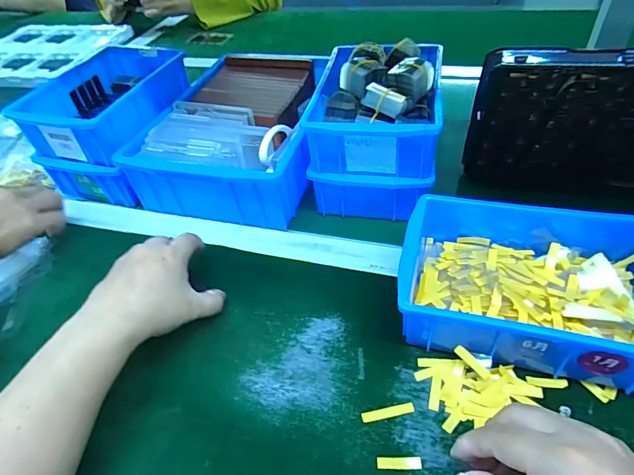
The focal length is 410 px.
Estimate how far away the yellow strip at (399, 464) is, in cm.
28.4
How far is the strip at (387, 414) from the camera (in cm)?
31.0
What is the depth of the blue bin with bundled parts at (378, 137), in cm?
45.5
